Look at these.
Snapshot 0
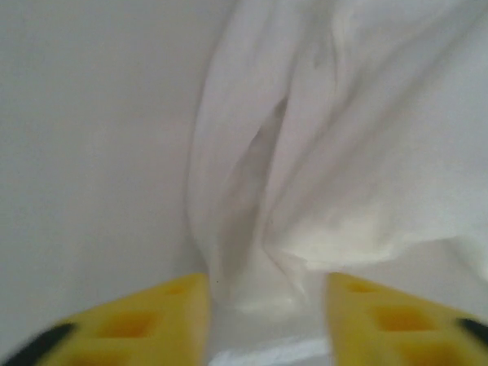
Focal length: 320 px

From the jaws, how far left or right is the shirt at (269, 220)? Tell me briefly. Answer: Just about 0.3 cm right.
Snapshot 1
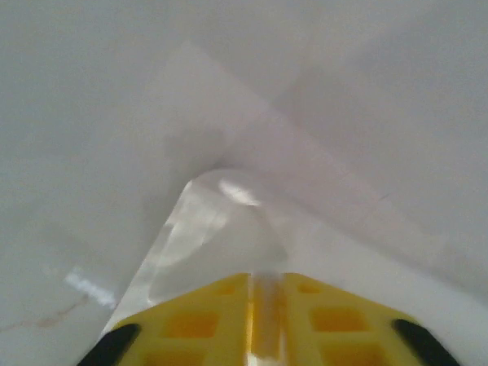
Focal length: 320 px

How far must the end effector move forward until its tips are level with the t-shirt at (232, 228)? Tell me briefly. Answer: 6.5 cm forward.
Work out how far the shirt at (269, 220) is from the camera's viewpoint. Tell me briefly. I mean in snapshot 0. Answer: Approximately 17.4 cm.
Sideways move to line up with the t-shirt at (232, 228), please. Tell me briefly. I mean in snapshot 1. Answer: Estimate: 1.7 cm left.
